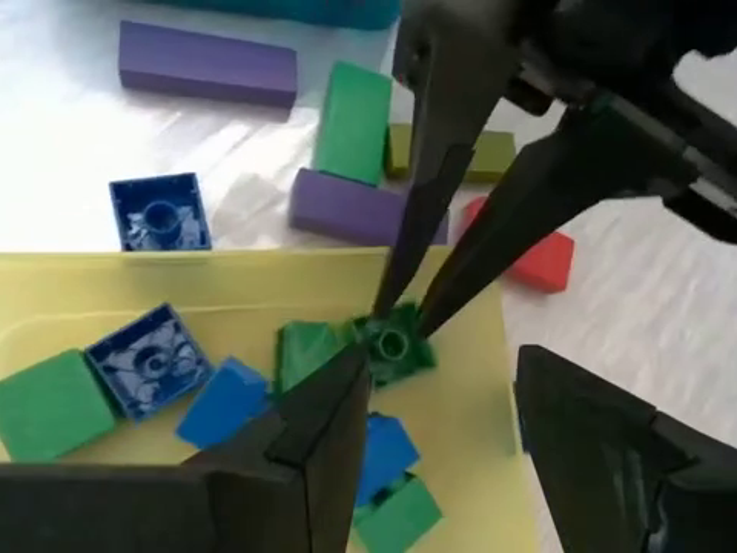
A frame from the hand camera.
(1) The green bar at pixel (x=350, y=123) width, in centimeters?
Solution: I'd say 3.2cm.
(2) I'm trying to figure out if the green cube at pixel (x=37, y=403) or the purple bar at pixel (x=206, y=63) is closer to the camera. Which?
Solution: The green cube is the nearer one.
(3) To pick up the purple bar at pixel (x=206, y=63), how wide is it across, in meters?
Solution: Around 0.028m across.
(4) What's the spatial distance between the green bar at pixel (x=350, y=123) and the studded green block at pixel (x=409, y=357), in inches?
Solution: Just about 4.5in.
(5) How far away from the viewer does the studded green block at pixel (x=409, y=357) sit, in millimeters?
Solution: The depth is 211mm.
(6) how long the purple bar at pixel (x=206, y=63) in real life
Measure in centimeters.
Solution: About 7.4cm, I think.
